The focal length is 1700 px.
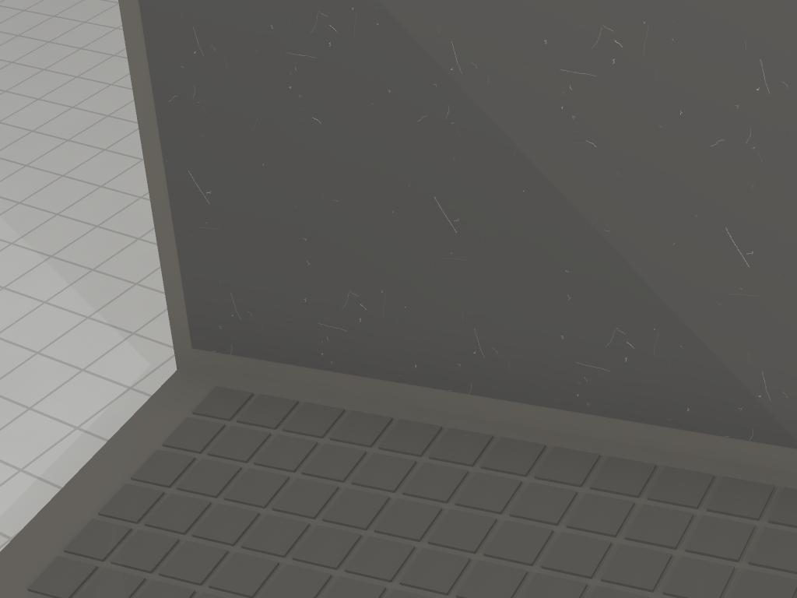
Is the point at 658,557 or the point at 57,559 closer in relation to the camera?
the point at 658,557

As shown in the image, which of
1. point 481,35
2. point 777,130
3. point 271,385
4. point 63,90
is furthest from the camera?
point 63,90

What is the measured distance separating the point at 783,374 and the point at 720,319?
25 mm

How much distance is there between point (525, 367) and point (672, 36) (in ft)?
0.41

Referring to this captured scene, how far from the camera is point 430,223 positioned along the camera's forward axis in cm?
54.9

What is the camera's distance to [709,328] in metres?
0.51

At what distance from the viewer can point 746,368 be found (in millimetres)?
514

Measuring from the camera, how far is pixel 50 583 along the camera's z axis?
21.04 inches

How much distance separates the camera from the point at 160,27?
0.57 m

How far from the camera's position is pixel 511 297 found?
0.55 meters

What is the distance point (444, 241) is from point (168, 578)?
138 millimetres

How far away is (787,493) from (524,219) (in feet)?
0.38

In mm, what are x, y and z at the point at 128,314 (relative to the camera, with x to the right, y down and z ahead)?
(-110, 6, 691)

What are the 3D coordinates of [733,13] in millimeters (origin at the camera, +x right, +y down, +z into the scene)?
(93, -79, 471)

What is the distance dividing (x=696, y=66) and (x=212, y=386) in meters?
0.22

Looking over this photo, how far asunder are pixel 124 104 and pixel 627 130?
425mm

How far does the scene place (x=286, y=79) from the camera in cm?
55.4

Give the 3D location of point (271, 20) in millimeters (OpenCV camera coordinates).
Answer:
(-41, -90, 548)

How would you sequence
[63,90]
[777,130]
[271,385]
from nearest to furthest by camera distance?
[777,130]
[271,385]
[63,90]

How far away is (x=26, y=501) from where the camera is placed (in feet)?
1.95

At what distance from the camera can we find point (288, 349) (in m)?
0.60

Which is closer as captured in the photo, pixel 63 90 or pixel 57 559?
pixel 57 559
